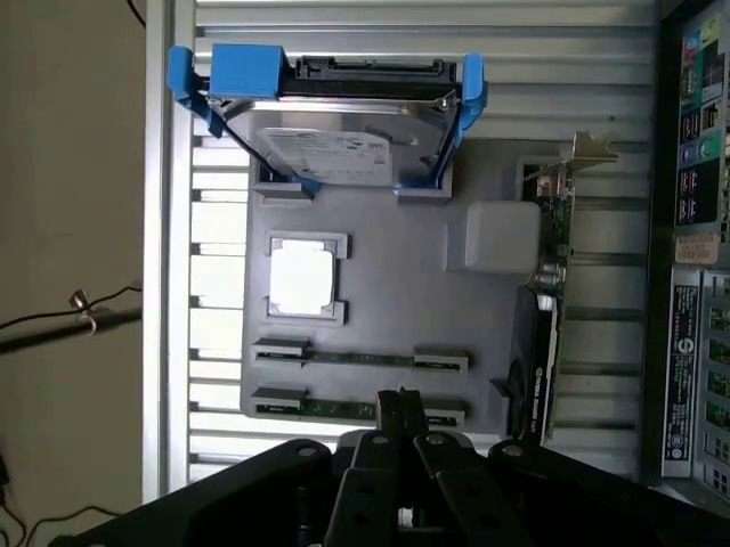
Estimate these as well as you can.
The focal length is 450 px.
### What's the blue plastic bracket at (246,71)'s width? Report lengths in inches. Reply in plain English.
Edge to edge, the blue plastic bracket at (246,71) spans 1.1 in.

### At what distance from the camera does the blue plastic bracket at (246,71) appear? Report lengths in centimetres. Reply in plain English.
The blue plastic bracket at (246,71) appears at a camera distance of 16.4 cm.

